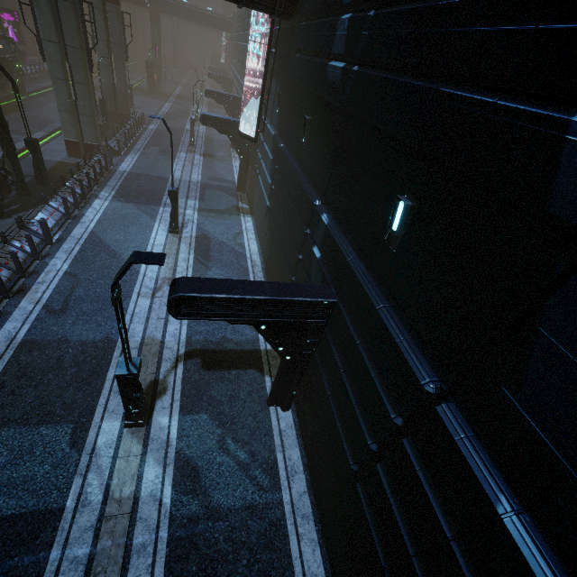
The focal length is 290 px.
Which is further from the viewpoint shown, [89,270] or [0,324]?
[89,270]

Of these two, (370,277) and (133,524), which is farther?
(133,524)

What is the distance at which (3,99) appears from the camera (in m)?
27.5

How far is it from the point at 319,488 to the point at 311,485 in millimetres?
559

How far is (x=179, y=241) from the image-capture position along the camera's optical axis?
15766 mm

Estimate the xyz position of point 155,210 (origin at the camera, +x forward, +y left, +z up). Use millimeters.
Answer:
(17656, 8138, 4773)

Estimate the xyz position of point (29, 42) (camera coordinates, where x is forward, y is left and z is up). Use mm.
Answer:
(56594, 50846, 48193)

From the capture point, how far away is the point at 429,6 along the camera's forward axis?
423 centimetres

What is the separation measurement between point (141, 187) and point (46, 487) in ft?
58.7

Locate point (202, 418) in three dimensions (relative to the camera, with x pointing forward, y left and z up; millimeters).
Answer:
(8727, 2604, -3941)

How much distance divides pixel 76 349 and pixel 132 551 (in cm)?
613

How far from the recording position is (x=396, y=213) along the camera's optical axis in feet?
15.9

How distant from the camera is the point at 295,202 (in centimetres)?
1042

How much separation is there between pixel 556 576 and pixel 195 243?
52.7 feet

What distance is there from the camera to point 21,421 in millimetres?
7629

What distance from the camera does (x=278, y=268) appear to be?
1277 centimetres

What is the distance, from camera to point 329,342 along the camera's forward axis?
22.6 ft

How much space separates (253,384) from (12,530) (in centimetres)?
632

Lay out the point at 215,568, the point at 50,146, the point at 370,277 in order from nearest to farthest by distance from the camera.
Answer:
the point at 370,277 < the point at 215,568 < the point at 50,146

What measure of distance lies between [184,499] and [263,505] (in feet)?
6.52

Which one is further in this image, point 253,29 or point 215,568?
point 253,29

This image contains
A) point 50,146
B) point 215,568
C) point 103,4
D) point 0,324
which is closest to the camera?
point 215,568

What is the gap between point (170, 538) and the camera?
21.5 feet
